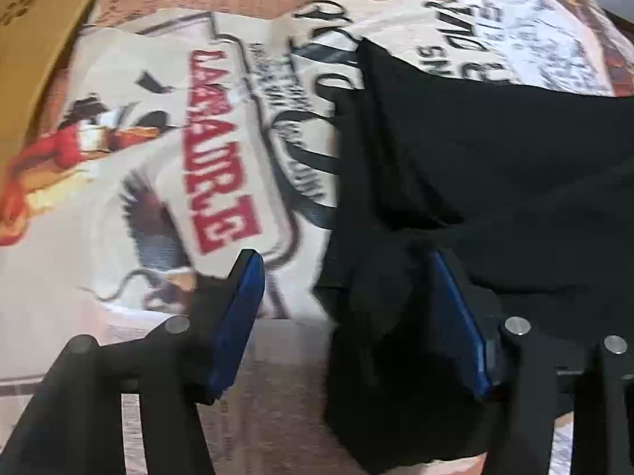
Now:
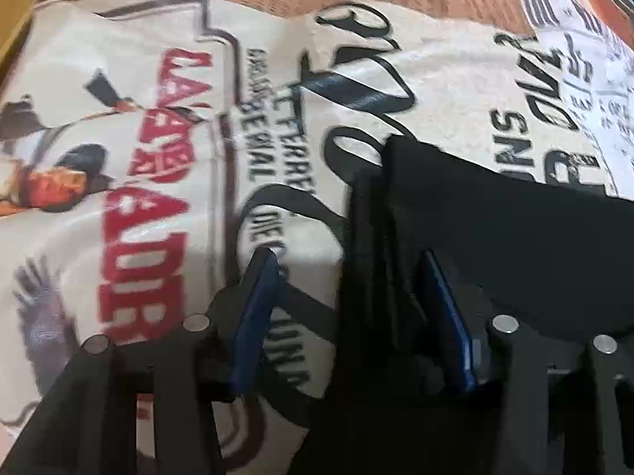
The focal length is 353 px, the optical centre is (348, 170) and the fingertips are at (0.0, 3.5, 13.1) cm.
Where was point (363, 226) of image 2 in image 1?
[348, 120]
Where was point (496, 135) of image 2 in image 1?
[422, 60]
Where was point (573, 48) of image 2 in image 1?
[486, 1]
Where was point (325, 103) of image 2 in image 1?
[310, 62]
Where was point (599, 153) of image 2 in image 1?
[506, 62]
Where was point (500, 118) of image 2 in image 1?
[425, 51]
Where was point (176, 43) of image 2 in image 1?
[196, 46]
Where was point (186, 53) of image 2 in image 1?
[205, 52]
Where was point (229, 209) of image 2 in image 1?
[261, 125]
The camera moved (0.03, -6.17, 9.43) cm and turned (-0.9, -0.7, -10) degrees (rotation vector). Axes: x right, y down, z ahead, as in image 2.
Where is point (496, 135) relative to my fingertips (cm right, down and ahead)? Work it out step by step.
In image 1: (422, 60)
Lens distortion: too large to triangulate
Depth by eye ≈ 17.5 cm
Right of the camera ≈ 7.8 cm
Down from the camera ≈ -1.9 cm
Offset = (right, down, depth) - fingertips = (7.8, -1.9, 17.5) - (0.0, 3.5, 13.1) = (7.8, -5.4, 4.4) cm
Between the fingers? no
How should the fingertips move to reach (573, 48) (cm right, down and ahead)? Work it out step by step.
In image 1: (486, 1)
Lens distortion: too large to triangulate
Depth by eye ≈ 23.4 cm
Right of the camera ≈ 18.5 cm
Down from the camera ≈ -10.0 cm
Offset = (right, down, depth) - fingertips = (18.5, -10.0, 23.4) - (0.0, 3.5, 13.1) = (18.5, -13.5, 10.3) cm
Between the fingers? no
